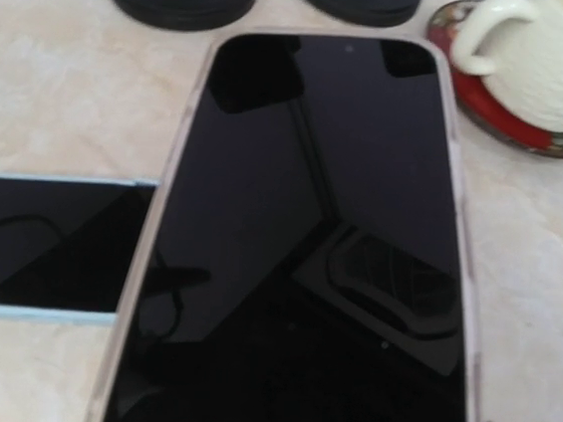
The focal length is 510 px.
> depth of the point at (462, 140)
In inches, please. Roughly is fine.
It's roughly 13 in from the lens.
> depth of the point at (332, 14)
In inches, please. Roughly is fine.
It's roughly 14 in from the lens.
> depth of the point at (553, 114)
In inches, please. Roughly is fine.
It's roughly 13 in from the lens.
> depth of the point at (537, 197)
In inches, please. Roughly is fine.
It's roughly 13 in from the lens.
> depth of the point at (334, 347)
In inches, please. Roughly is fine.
It's roughly 4 in from the lens.
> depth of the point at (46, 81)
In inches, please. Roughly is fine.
It's roughly 11 in from the lens.
